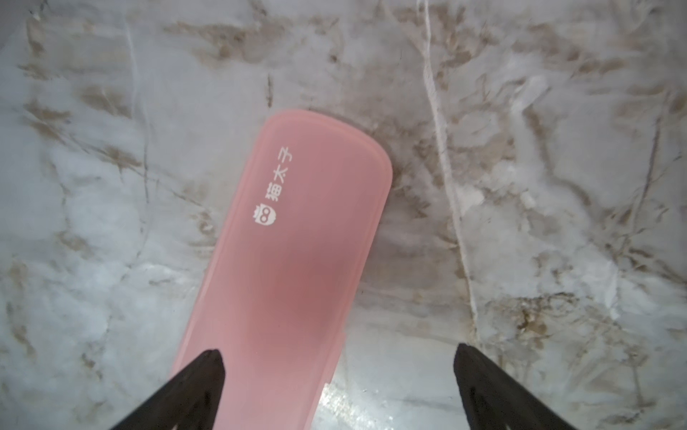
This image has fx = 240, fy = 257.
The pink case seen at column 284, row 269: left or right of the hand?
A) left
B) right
A)
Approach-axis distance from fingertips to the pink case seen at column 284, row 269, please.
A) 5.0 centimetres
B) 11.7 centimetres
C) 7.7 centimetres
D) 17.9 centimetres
A)
